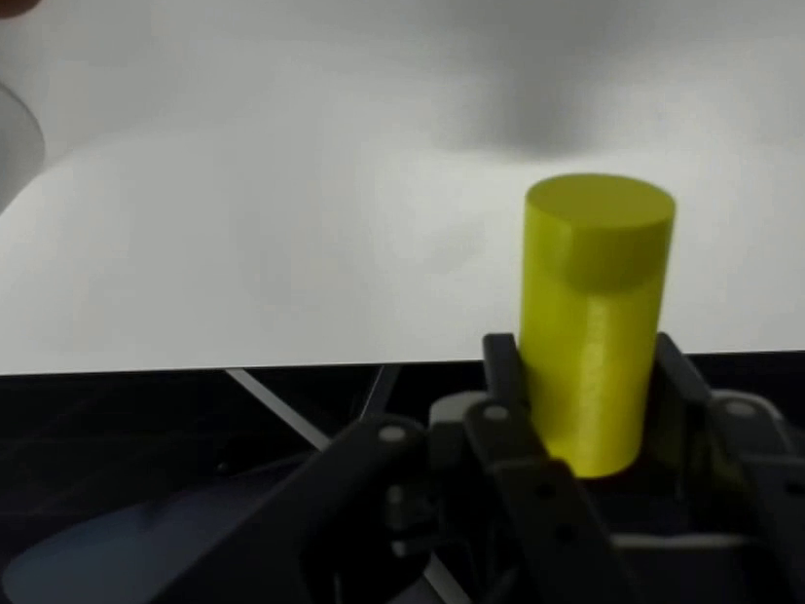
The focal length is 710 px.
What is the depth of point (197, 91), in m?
0.208
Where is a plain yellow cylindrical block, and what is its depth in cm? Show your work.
Pixel: (600, 216)
Edge pixels: (521, 322), (656, 329)
Size in the image = sqrt((656 - 521)**2 + (329 - 322)**2) = 135 px
Actual size ~ 2.6 cm
Distance from the camera = focal length * actual size / size in the image = 710 * 2.6 / 135 = 13.7 cm
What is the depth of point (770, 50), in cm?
19.9
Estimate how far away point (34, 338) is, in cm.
26.4
